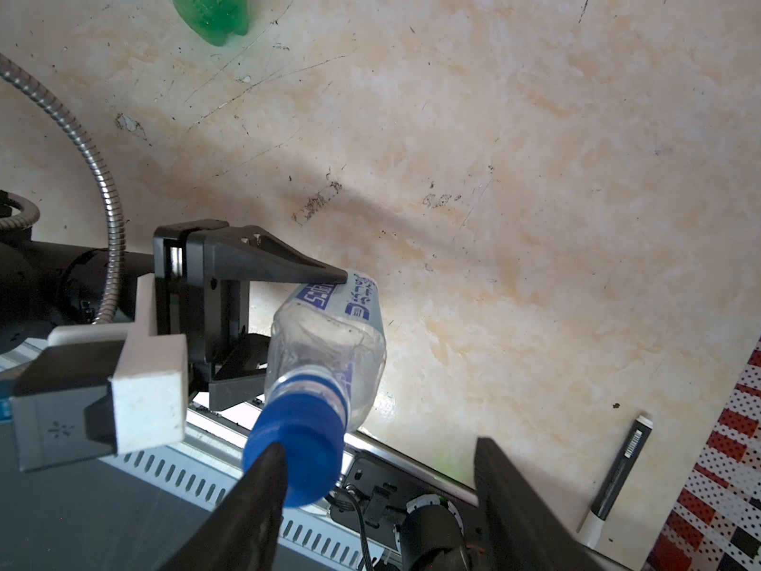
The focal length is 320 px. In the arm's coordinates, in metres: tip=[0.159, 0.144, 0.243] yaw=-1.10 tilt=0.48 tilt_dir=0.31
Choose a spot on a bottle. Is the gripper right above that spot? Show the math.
Bottle: pixel (326, 349)
Where the gripper would land: (373, 391)
Error right in the image ~ -0.023 m
Error up in the image ~ 0.021 m
Image right, in the arm's axes = (cos(yaw), sin(yaw)) = (cos(-1.10), sin(-1.10)) = (0.454, -0.891)
Image up, in the arm's axes = (-sin(yaw), cos(yaw)) = (0.891, 0.454)
Move = error right * image right + error up * image up = -0.023 * (0.454, -0.891) + 0.021 * (0.891, 0.454) = (0.008, 0.030) m
Goal = tip + move = (0.159, 0.144) + (0.008, 0.030) = (0.167, 0.174) m
Length of the move = sqrt(0.008**2 + 0.030**2) = 0.031 m
Lined up (within 0.02 m)? 0.031 >= 0.02, so no
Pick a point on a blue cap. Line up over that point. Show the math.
Blue cap: pixel (298, 421)
Where the gripper would land: (373, 391)
Error right in the image ~ -0.026 m
Error up in the image ~ 0.010 m (measured parallel to the ground, though from here the point appears below the landing spot)
Image right, in the arm's axes = (cos(yaw), sin(yaw)) = (cos(-1.10), sin(-1.10)) = (0.454, -0.891)
Image up, in the arm's axes = (-sin(yaw), cos(yaw)) = (0.891, 0.454)
Move = error right * image right + error up * image up = -0.026 * (0.454, -0.891) + 0.010 * (0.891, 0.454) = (-0.003, 0.028) m
Goal = tip + move = (0.159, 0.144) + (-0.003, 0.028) = (0.156, 0.172) m
Length of the move = sqrt((-0.003)**2 + 0.028**2) = 0.028 m
Lined up already (within 0.02 m)? 0.028 >= 0.02, so no
